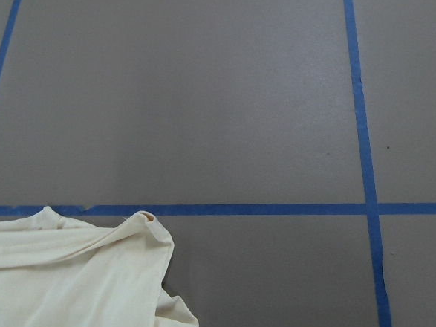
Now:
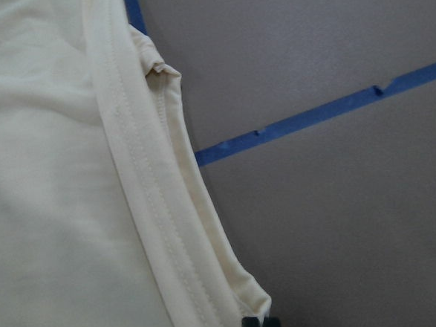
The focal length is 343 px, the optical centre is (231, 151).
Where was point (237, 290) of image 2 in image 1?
out of view
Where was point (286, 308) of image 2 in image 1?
out of view
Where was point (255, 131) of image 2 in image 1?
[10, 206]
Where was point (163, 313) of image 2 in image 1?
out of view
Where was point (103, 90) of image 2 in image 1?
out of view
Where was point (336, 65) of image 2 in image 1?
[74, 182]
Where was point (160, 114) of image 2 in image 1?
out of view
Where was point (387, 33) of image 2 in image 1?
[112, 172]
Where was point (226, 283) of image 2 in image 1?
out of view
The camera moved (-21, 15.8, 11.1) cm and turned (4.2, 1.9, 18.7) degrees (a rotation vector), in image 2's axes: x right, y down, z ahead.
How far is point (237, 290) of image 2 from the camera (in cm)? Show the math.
In image 1: out of view, so can't triangulate
Depth by eye ≈ 17.1 cm
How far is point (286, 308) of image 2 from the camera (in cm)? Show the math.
In image 1: out of view, so can't triangulate
Depth by eye ≈ 17.0 cm
